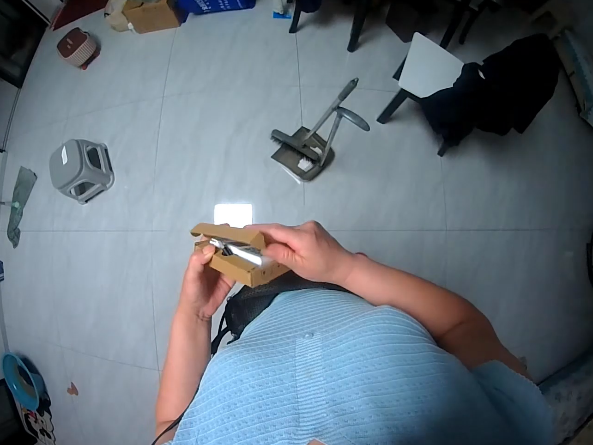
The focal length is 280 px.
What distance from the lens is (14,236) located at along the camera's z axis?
1337mm

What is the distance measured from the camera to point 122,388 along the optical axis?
1309mm

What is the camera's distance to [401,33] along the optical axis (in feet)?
5.11

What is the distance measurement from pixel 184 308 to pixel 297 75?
148.4cm

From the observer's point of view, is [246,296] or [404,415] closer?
[404,415]

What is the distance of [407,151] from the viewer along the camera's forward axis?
57.77 inches

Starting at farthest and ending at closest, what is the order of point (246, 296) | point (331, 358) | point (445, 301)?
1. point (246, 296)
2. point (445, 301)
3. point (331, 358)

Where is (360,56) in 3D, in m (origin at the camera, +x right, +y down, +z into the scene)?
(0.426, -1.021, 1.508)

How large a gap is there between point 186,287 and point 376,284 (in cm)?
25.7

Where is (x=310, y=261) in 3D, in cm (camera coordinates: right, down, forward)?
(1.7, 4.8, 34.5)

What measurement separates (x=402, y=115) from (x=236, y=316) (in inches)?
58.15

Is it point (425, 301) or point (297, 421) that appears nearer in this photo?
point (297, 421)

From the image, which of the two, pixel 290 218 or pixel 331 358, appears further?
pixel 290 218

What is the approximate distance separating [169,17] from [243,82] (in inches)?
33.21

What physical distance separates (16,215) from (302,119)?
219.4 cm

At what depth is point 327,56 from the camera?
1.51 meters

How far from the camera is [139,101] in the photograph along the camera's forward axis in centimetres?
142.3

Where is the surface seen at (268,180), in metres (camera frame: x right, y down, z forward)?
(-0.138, -0.214, 1.422)

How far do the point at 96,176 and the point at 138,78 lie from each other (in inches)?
28.16

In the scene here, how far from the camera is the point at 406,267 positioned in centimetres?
134.7

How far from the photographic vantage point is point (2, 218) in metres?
1.37

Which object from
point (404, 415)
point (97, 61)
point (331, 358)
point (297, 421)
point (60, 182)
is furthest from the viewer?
point (97, 61)

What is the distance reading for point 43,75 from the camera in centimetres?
136.4
